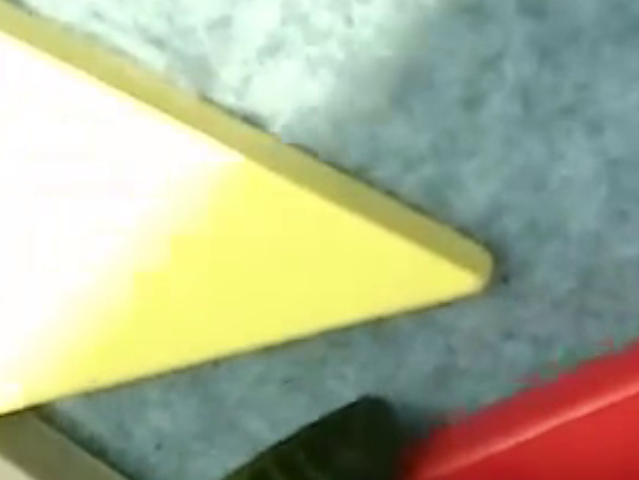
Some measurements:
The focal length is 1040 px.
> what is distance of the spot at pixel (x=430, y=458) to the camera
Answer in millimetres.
109 mm, roughly.
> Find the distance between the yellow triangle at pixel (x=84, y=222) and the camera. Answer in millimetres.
Somewhere near 108 mm.
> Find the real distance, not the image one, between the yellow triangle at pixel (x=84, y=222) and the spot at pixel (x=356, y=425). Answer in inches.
Around 1.4 in, point to point.
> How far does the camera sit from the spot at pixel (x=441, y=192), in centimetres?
The spot at pixel (x=441, y=192) sits about 10.8 cm away.
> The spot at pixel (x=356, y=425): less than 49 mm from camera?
no
